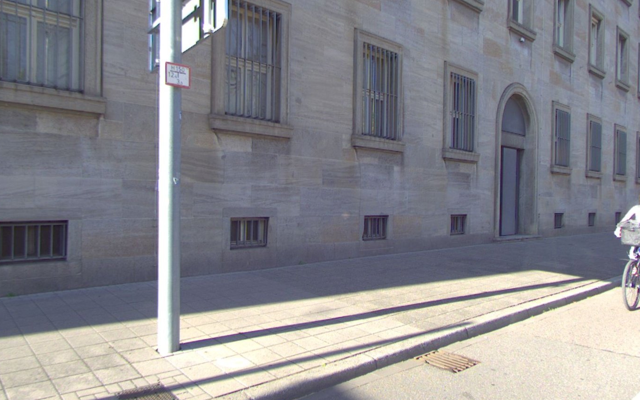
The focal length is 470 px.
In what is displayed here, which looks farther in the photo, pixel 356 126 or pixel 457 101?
pixel 457 101

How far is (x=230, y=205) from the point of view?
7857 millimetres

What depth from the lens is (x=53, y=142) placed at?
603 cm

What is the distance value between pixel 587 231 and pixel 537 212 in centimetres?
428

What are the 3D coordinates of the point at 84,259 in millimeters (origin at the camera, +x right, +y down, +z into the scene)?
(-3241, 791, 6296)

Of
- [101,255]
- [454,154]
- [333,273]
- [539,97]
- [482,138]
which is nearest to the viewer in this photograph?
[101,255]

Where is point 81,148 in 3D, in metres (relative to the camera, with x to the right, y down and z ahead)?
(-3.26, -0.68, 6.27)

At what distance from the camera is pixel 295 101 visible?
878 centimetres

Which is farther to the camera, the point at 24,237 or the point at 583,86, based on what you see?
the point at 583,86

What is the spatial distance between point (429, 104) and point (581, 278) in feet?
17.0

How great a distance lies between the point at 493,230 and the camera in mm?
13722

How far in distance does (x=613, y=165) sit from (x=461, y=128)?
37.8ft

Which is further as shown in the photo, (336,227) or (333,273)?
(336,227)

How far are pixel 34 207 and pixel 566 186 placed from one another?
17055 millimetres

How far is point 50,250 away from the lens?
20.2ft

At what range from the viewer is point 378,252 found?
407 inches

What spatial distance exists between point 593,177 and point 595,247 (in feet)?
21.6

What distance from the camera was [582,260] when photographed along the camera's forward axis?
10.8m

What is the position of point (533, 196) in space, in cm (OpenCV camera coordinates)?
(707, -12, 1570)

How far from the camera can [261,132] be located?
8.17 m

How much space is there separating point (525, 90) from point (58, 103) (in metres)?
13.4

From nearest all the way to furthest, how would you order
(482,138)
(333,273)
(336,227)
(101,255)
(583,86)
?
(101,255) < (333,273) < (336,227) < (482,138) < (583,86)

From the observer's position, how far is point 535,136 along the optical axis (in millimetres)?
15673
